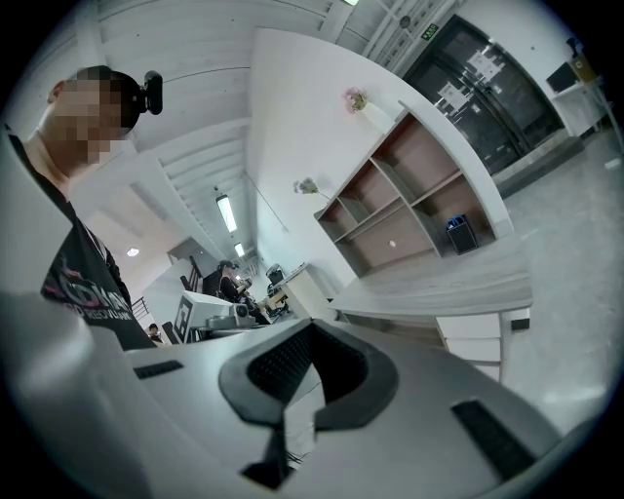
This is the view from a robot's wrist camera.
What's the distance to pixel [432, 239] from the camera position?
approx. 43.0 centimetres
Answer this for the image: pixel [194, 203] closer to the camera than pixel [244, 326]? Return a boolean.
false
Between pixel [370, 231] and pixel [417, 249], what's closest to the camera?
pixel [417, 249]
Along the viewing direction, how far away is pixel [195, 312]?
approx. 12.1 centimetres
